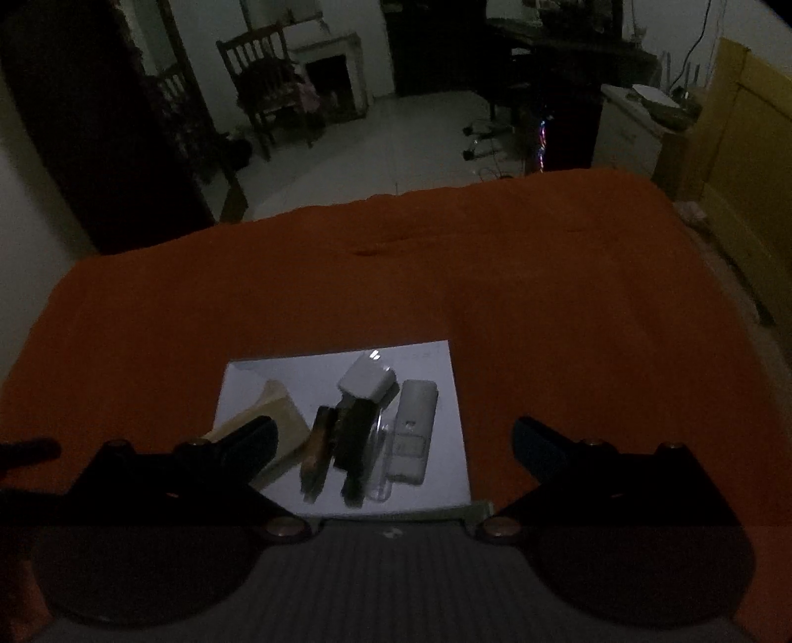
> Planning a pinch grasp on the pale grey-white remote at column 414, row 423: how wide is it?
1.8 inches
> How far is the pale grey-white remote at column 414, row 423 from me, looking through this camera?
16.7 inches
